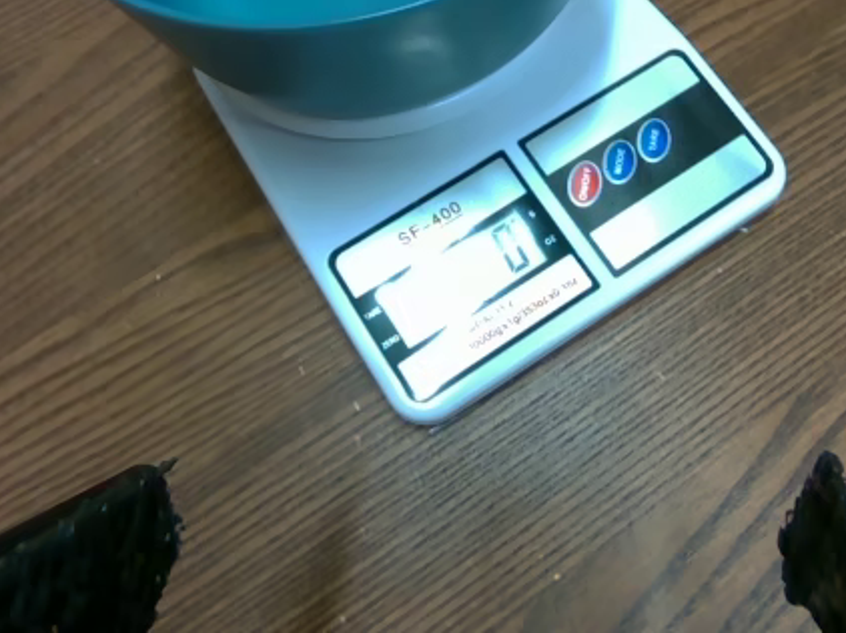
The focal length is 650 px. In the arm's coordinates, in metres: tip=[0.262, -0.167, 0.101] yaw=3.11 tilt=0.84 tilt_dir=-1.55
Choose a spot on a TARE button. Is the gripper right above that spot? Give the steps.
TARE button: pixel (618, 159)
Spot straight below the gripper: (508, 521)
Offset right in the image ≈ 0.037 m
Offset up in the image ≈ 0.113 m
Image right, in the arm's axes = (cos(yaw), sin(yaw)) = (cos(3.11), sin(3.11)) = (-1.000, 0.032)
Image up, in the arm's axes = (-sin(yaw), cos(yaw)) = (-0.032, -1.000)
Move = offset right · image right + offset up · image up = 0.037 · (-1.000, 0.032) + 0.113 · (-0.032, -1.000) = (-0.041, -0.112) m
New position = tip + move = (0.262, -0.167) + (-0.041, -0.112) = (0.221, -0.279) m
Distance to move = √((-0.041)² + (-0.112)²) = 0.119 m
Lined up (within 0.02 m)? 0.119 ≥ 0.02, so no
